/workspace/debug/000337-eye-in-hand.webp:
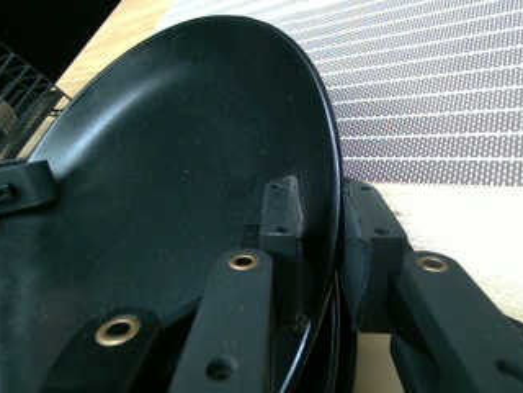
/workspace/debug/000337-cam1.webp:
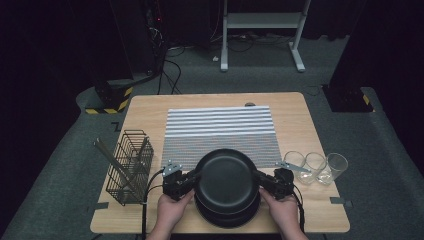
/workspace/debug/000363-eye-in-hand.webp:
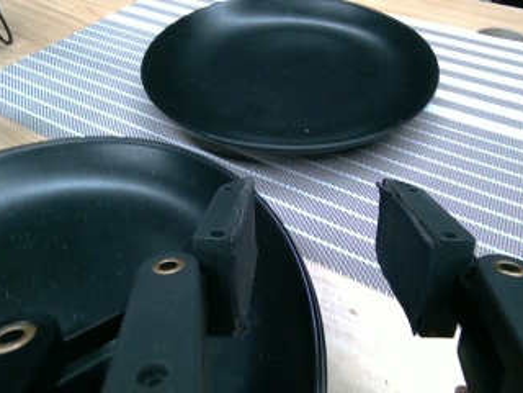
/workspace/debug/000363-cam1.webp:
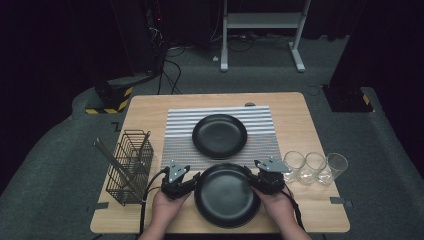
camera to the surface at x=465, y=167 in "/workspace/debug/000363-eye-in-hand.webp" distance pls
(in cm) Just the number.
21.4
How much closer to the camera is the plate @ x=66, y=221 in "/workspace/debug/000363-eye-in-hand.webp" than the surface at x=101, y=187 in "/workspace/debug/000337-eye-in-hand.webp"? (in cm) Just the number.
4.1
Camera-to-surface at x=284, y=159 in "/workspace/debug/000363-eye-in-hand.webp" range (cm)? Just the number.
22.6
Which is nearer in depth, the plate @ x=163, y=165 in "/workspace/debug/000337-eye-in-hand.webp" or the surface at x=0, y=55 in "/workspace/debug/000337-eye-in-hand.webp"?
plate @ x=163, y=165 in "/workspace/debug/000337-eye-in-hand.webp"
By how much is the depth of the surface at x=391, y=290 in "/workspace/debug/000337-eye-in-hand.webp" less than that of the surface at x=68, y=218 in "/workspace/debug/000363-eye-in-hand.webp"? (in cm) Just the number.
10.7
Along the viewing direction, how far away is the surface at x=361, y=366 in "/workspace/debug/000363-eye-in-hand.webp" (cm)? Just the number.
14.6
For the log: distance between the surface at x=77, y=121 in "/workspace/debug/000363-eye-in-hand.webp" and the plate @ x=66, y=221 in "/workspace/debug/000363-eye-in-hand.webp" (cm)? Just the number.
11.2
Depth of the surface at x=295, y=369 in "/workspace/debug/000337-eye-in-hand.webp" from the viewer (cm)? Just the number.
7.8
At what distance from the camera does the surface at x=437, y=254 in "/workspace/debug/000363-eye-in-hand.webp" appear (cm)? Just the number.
6.9
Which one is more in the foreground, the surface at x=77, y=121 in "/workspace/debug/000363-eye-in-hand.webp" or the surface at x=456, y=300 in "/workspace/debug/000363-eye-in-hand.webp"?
surface at x=456, y=300 in "/workspace/debug/000363-eye-in-hand.webp"
